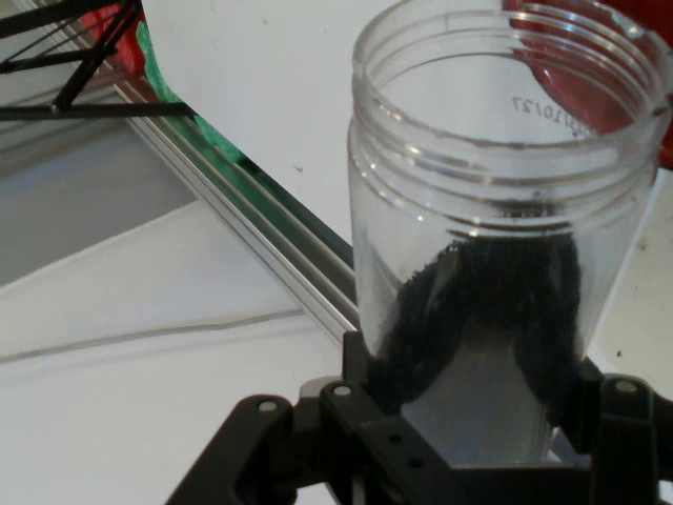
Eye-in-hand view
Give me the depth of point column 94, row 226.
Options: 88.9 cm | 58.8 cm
88.9 cm
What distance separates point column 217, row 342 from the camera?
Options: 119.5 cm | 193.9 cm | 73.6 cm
73.6 cm
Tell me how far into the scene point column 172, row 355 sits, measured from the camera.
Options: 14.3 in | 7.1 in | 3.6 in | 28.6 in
28.6 in
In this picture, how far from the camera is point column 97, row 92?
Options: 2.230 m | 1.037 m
1.037 m
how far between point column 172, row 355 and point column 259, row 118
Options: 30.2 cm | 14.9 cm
30.2 cm
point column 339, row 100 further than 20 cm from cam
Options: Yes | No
Yes
